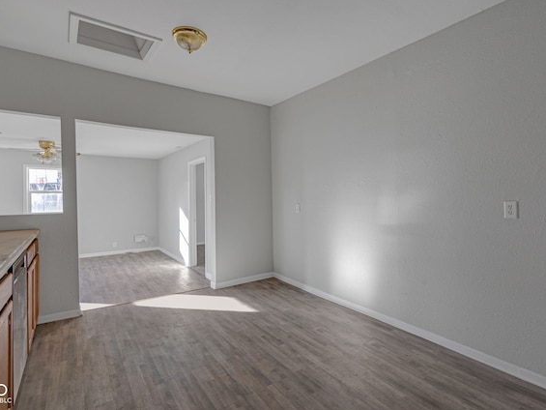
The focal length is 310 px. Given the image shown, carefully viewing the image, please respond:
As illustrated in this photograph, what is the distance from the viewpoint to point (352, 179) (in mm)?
3384

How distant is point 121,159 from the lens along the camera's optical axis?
24.5ft

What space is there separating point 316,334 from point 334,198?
5.01 ft

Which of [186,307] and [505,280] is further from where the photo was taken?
[186,307]

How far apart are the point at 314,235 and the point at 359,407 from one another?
88.9 inches

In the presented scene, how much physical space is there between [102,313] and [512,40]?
14.7 feet

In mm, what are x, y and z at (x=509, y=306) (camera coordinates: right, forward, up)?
(1712, 2193, -730)

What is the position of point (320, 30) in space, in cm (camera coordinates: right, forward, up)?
(40, 257, 147)

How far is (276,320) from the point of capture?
10.4 feet

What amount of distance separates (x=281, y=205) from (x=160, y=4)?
114 inches

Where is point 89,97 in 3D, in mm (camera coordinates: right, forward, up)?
(-1954, 3279, 1147)

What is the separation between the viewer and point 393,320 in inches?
117

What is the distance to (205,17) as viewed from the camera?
2.38 meters

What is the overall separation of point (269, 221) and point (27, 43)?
3367mm

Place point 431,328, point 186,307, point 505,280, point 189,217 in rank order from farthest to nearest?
point 189,217, point 186,307, point 431,328, point 505,280

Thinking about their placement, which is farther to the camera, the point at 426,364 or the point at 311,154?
the point at 311,154

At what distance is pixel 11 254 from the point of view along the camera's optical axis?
1809 millimetres

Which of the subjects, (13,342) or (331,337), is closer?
(13,342)

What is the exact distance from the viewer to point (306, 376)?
2181mm

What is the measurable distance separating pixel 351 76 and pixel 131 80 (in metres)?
2.49

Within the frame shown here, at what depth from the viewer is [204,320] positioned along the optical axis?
10.5ft

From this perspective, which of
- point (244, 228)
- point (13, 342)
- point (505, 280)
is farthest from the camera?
point (244, 228)

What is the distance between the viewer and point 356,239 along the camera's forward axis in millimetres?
3363
